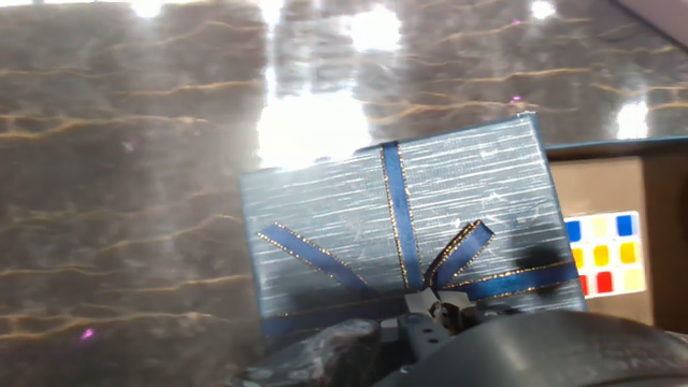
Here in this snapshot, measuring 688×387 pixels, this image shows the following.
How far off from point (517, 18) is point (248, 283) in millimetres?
296

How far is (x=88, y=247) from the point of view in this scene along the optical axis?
1.182ft

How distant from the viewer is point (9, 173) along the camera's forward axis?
0.357 m

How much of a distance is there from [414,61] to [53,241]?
11.92 inches

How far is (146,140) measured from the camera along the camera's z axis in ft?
1.200

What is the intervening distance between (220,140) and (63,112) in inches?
4.54

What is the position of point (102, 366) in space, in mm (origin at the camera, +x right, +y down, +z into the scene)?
(-182, 124, 359)

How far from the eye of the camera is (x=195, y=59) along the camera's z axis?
37.0 centimetres

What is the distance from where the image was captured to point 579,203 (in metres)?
0.388

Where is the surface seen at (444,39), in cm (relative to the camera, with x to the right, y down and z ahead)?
(7.4, -12.4, 38.5)

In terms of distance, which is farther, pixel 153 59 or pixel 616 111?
pixel 616 111

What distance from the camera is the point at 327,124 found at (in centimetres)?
37.6

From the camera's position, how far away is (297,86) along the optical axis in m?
0.375

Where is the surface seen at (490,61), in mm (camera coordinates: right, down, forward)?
(111, -107, 387)

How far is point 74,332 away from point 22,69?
0.649 ft

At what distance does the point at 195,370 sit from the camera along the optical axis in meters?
0.363

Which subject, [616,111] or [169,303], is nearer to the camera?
[169,303]

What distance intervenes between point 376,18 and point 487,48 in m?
0.091

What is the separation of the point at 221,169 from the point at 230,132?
0.029 m

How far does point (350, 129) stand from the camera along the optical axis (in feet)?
1.237
